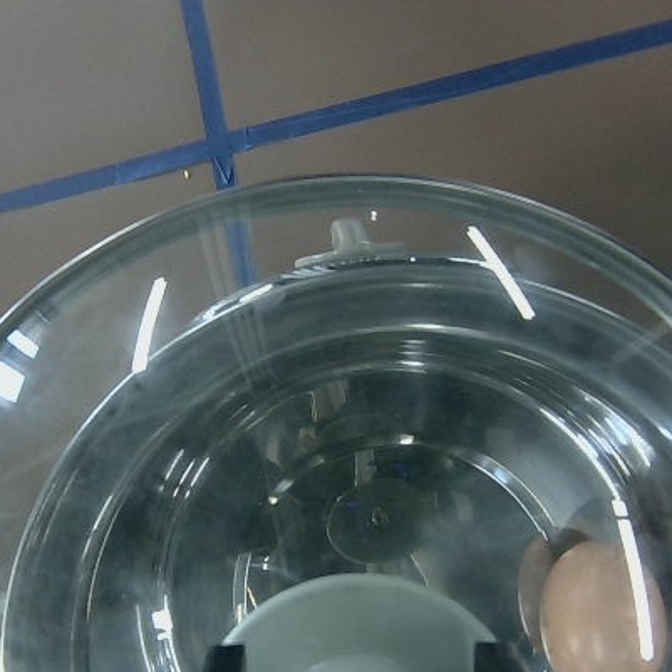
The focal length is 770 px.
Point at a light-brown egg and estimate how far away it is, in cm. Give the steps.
Pixel: (604, 632)
Edge pixels: (540, 624), (666, 624)
Span in pixels = 666 − 540 = 126 px
Actual span ≈ 4.3 cm
Distance = focal length × actual span / span in pixels = 770 × 4.3 / 126 = 26.3 cm
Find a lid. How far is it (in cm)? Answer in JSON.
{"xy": [451, 394], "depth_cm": 27.0}
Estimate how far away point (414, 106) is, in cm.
34.7
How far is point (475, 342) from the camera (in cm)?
24.1
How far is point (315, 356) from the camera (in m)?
0.254
